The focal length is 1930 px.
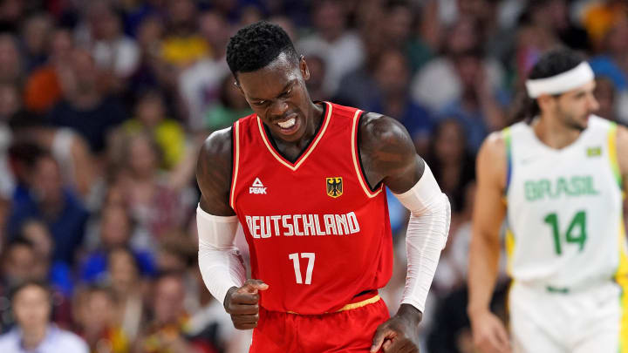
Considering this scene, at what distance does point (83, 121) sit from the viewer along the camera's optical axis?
1916 cm

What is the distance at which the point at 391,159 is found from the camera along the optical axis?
7.36 m

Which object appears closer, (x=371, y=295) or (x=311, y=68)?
(x=371, y=295)

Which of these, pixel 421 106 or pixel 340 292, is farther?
pixel 421 106

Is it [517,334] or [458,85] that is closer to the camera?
[517,334]

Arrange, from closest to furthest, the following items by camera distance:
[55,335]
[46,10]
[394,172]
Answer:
[394,172] < [55,335] < [46,10]

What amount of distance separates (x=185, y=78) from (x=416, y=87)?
2.45 meters

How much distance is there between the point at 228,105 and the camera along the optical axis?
58.2 feet

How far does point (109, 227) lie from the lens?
16.8 m

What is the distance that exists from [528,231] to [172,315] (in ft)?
17.4

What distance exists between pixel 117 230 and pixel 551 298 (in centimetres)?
744

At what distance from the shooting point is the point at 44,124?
19.1 m

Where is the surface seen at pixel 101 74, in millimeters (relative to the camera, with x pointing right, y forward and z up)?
(-2237, 20328, 1075)

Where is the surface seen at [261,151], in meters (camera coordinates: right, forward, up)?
(-0.21, 7.58, 0.10)

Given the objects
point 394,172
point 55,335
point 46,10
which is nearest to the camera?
point 394,172

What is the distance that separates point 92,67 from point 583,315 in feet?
34.6

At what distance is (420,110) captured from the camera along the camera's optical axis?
18.5m

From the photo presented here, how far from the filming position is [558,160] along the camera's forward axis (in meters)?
10.0

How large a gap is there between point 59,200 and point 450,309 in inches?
179

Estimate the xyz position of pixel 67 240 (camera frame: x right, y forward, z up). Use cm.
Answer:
(-222, 1742, -58)

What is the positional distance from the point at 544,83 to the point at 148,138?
840cm

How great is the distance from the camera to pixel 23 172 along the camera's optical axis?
1852cm

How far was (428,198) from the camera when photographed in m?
7.74
